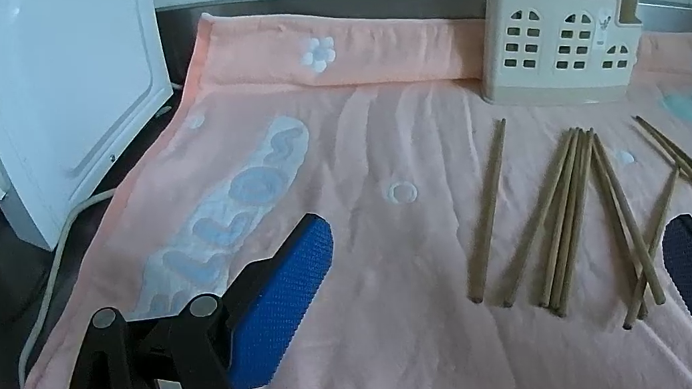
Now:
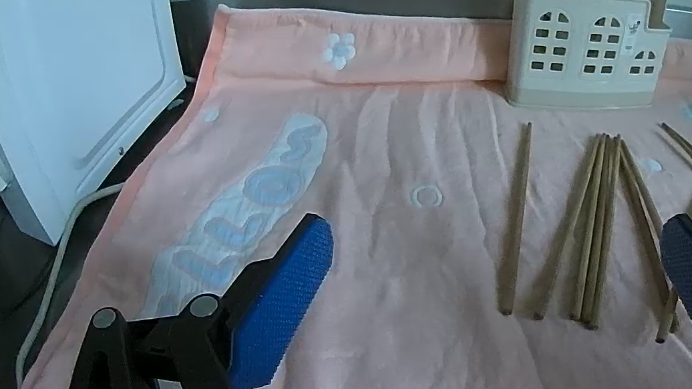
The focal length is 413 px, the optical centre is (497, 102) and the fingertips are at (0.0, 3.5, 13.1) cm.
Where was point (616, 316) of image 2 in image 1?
[584, 303]
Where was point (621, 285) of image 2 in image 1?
[590, 274]
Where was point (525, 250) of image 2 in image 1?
[496, 242]
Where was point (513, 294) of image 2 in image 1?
[483, 283]
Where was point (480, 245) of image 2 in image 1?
[453, 238]
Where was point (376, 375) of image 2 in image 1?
[353, 362]
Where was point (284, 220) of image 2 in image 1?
[268, 219]
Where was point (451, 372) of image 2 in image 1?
[423, 358]
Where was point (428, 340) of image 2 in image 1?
[402, 328]
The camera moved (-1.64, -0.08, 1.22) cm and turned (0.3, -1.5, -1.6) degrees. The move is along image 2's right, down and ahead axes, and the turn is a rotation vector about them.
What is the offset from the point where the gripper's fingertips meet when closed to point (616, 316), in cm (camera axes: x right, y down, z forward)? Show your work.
Same point in image 1: (584, 303)
Lens distortion: too large to triangulate
Depth ~ 23.9 cm
Right of the camera ~ 7.9 cm
Down from the camera ~ 14.2 cm
Offset = (right, down, depth) - fingertips = (7.9, 14.2, 23.9) - (0.0, 3.5, 13.1) = (7.9, 10.7, 10.8) cm
Between the fingers? no
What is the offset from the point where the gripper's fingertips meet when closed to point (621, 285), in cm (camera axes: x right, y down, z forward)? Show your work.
Same point in image 1: (590, 274)
Lens distortion: too large to triangulate
Depth ~ 26.2 cm
Right of the camera ~ 8.8 cm
Down from the camera ~ 12.9 cm
Offset = (right, down, depth) - fingertips = (8.8, 12.9, 26.2) - (0.0, 3.5, 13.1) = (8.8, 9.4, 13.1) cm
Between the fingers? no
